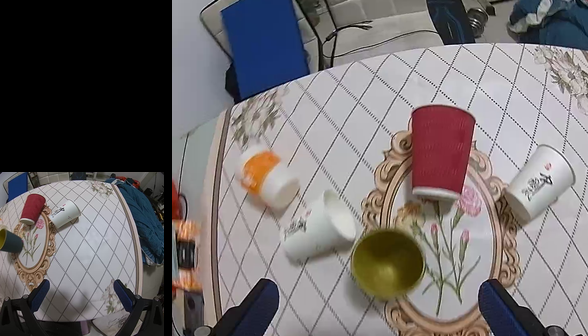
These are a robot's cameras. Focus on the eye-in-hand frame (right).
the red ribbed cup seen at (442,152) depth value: 11 inches.
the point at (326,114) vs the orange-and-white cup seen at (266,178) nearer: The orange-and-white cup seen at (266,178).
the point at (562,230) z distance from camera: 11 inches.
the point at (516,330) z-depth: 3 inches.
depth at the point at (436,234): 12 inches.
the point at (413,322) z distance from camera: 11 inches.
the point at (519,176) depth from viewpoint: 11 inches.
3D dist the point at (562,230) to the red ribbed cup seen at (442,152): 9 inches.
